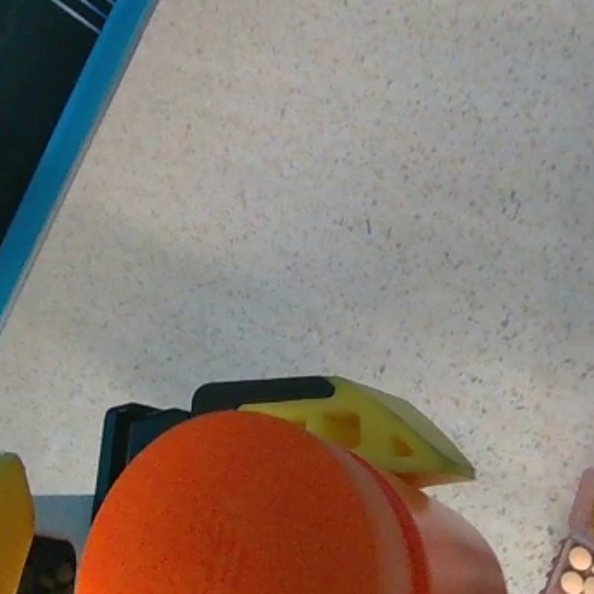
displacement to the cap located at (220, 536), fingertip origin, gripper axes 1.3 cm to the left / 0.7 cm down / 0.2 cm back.
